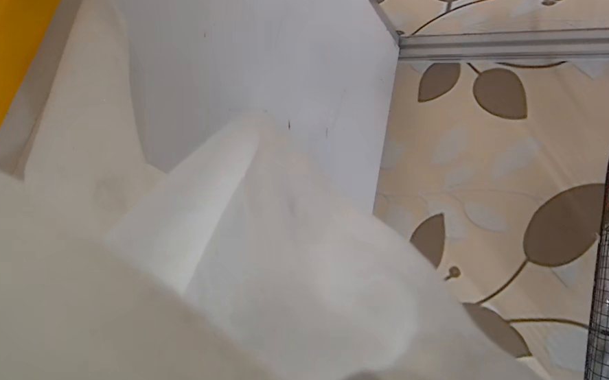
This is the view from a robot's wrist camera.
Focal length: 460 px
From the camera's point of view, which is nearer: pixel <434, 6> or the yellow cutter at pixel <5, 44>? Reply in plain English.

The nearer one is the yellow cutter at pixel <5, 44>.

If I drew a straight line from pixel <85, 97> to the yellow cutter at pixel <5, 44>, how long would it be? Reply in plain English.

The distance is about 0.062 meters.

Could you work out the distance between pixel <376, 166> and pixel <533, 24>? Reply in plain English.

Close to 0.306 meters.

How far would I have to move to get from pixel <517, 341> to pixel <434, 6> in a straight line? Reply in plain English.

They're about 0.488 meters apart.

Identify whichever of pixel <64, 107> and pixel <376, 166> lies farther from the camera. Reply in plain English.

My answer is pixel <376, 166>.

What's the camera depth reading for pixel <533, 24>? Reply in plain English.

0.743 meters.

